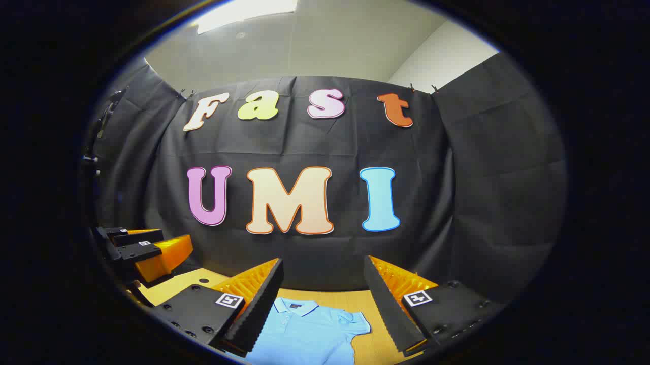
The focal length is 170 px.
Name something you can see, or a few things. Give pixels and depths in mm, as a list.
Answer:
- tabletop (350, 297): 521 mm

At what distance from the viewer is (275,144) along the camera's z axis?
0.701m

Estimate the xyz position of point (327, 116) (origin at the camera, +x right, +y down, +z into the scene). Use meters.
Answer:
(0.013, -0.420, 0.778)

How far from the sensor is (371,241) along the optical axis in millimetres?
626

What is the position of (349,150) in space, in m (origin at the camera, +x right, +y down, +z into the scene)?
(0.112, -0.188, 0.725)

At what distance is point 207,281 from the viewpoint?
1.570ft

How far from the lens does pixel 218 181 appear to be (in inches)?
23.24

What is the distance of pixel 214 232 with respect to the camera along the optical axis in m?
0.567

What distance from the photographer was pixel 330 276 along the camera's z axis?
599 mm

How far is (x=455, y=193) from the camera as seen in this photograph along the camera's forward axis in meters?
0.694

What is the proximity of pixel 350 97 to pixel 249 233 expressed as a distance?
3.207 feet

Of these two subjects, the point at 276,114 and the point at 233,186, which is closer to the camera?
the point at 233,186

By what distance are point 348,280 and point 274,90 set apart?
47.99 inches

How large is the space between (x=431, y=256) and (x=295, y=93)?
1.289m

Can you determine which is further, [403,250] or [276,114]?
[276,114]

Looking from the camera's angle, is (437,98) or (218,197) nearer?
(218,197)

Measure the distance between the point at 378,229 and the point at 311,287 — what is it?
0.422 meters

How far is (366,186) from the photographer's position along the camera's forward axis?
26.82 inches
